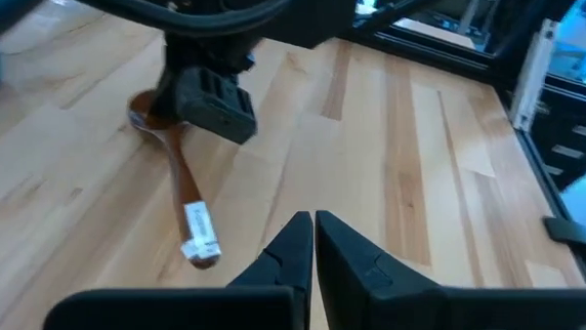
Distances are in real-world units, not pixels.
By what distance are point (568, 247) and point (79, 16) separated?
58.5cm

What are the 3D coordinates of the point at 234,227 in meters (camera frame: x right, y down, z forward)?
(-0.044, 0.046, 0.245)

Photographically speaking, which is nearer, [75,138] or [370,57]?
[75,138]

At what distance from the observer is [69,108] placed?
0.29 metres

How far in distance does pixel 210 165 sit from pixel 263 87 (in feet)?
0.45

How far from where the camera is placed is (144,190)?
0.817 feet

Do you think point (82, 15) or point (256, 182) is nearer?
point (256, 182)

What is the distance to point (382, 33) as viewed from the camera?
1.723ft

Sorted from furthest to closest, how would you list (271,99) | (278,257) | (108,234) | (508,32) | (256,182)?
1. (508,32)
2. (271,99)
3. (256,182)
4. (108,234)
5. (278,257)

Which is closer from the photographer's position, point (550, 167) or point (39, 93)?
point (39, 93)

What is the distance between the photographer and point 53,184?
234 mm

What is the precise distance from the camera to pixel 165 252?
219mm

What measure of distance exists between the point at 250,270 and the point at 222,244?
0.17 m

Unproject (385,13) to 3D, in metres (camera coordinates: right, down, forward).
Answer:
(0.137, -0.225, 0.496)

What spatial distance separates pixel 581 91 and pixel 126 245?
0.67 meters

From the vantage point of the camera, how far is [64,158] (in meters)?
0.25

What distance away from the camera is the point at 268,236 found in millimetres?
246

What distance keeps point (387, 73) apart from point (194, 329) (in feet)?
1.59

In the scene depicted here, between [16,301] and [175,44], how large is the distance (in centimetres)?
18.9

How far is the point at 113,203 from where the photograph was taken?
23.5 centimetres

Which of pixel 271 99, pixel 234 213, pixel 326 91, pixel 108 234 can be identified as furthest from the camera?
pixel 326 91

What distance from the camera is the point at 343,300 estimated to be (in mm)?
73

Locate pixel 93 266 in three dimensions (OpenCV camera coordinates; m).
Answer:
(-0.124, 0.064, 0.202)
